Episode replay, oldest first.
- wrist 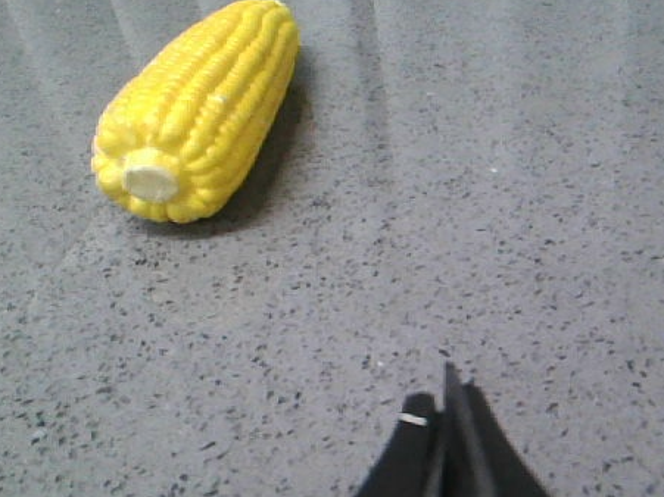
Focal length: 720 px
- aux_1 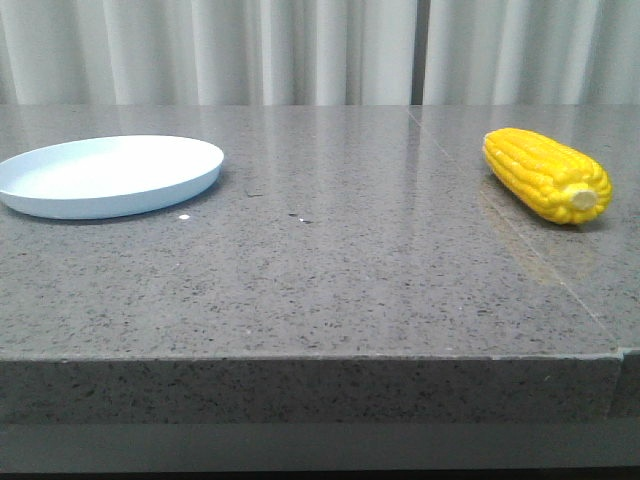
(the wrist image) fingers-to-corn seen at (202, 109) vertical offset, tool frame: 29 mm up
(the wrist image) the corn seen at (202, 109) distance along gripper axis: 146 mm
